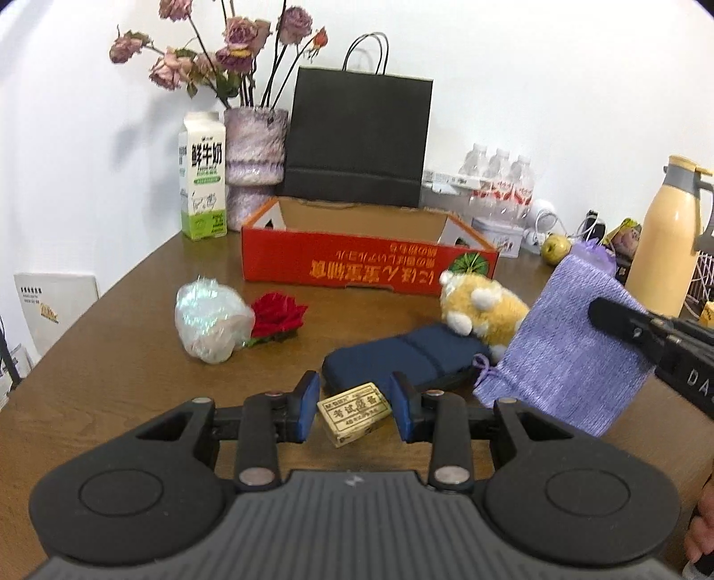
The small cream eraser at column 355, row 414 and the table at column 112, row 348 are twenty-six centimetres apart.
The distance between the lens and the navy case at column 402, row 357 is twenty-four centimetres.
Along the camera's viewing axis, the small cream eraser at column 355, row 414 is fourteen centimetres out.
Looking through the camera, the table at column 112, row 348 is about twenty-five centimetres away.
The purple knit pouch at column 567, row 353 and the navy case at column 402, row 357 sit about twelve centimetres from each other.
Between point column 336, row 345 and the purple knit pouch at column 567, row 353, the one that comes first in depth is the purple knit pouch at column 567, row 353.
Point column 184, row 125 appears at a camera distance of forty-seven centimetres.
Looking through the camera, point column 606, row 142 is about sixty-seven centimetres away.
